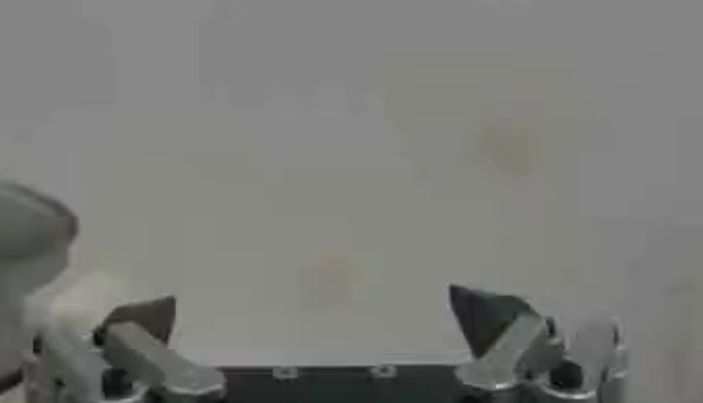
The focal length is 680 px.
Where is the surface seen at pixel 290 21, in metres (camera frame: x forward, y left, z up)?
(0.676, 0.063, 0.184)

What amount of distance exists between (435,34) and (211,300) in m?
0.362

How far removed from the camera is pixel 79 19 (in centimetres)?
65.8

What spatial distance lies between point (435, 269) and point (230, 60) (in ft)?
0.995

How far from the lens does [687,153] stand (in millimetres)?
714

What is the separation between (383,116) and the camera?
2.283 feet

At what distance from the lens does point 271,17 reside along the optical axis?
26.54 inches

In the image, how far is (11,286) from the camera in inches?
14.08

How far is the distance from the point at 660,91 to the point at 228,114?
1.443 feet

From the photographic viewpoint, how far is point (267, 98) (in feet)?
2.260

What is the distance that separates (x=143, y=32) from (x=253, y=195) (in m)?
0.204

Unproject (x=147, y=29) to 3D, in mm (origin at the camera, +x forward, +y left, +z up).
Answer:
(667, 210, 176)

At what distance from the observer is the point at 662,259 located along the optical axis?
2.395 ft

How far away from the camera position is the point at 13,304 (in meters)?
0.360

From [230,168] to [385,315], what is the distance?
22.4 centimetres

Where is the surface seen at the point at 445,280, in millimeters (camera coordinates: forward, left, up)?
(725, -96, -80)

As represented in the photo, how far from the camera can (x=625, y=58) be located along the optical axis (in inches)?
27.44

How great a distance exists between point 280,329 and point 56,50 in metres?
0.374
